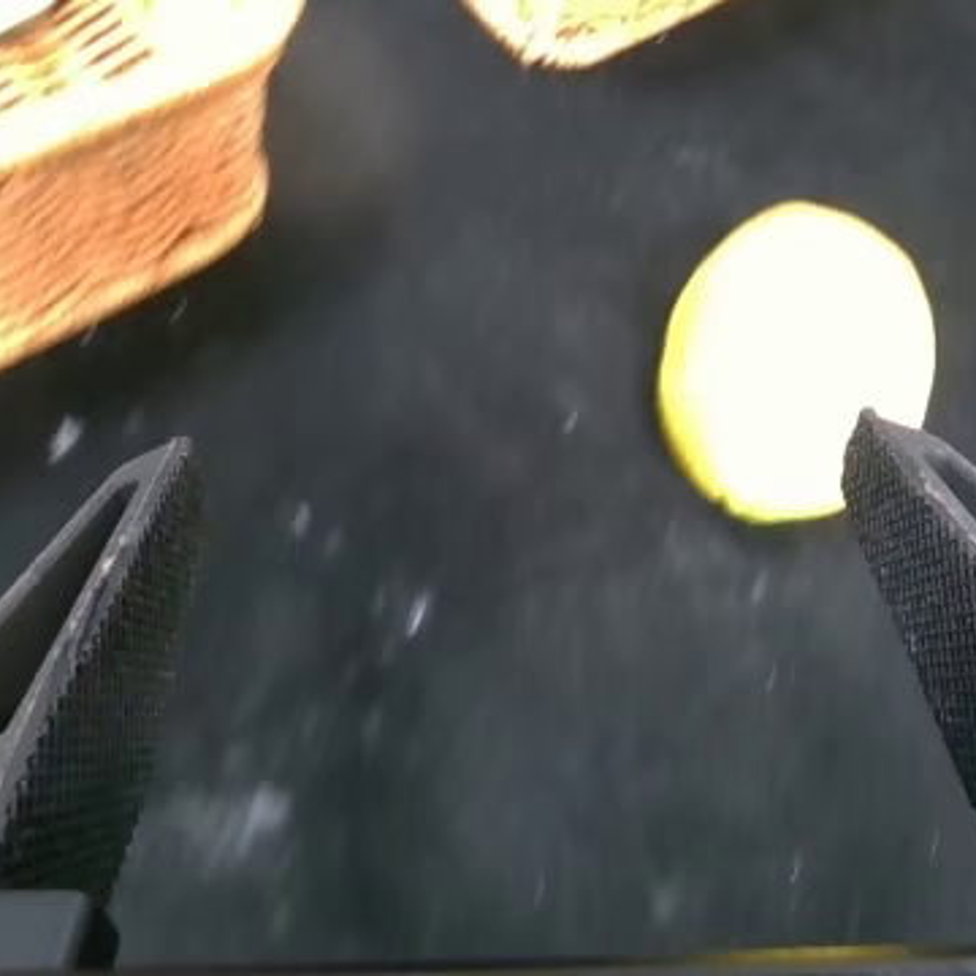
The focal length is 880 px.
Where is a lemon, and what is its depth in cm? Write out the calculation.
Location: (798, 359)
Edges: (686, 475), (899, 247)
Size in the image = √((899 − 686)² + (475 − 247)²) = 312 px
True size ≈ 7.8 cm
Distance from the camera = focal length × true size ÷ size in the image = 880 × 7.8 ÷ 312 = 22.0 cm
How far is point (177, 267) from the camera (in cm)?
21.6
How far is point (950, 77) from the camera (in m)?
0.335
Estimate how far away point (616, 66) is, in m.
0.289
